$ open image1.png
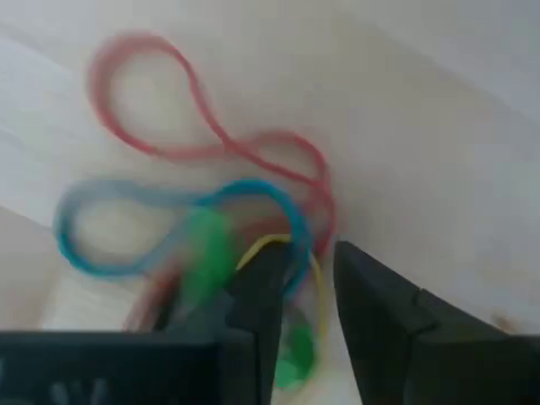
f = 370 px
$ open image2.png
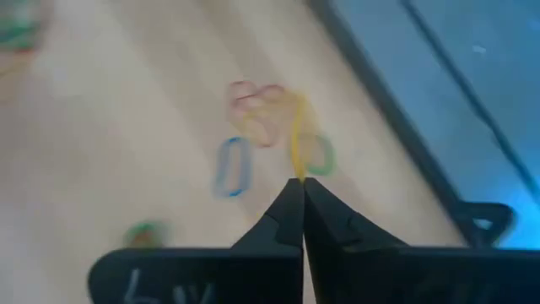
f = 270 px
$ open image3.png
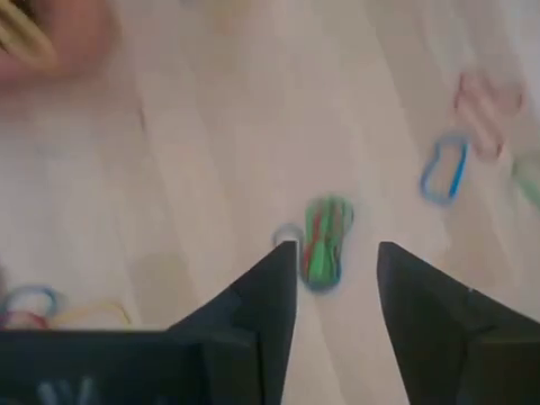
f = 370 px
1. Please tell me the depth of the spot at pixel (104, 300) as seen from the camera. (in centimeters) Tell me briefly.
Looks like 31.8 centimetres.
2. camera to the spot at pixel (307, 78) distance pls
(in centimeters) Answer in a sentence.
It's 35.0 centimetres away.
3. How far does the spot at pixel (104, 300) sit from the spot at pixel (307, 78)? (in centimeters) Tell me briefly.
Roughly 27.0 centimetres.
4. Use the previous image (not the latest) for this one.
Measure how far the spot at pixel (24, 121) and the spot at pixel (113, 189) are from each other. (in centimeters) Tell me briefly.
approx 11.3 centimetres
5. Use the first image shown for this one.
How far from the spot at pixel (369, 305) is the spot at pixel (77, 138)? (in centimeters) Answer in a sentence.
My estimate is 9.0 centimetres.
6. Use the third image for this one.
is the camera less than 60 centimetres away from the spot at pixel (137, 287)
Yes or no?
yes
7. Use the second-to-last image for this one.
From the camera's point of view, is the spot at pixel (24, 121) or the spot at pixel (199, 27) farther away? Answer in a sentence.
The spot at pixel (199, 27) lies farther out.
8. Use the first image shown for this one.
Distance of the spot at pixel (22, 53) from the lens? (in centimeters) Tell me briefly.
10.0 centimetres, roughly.
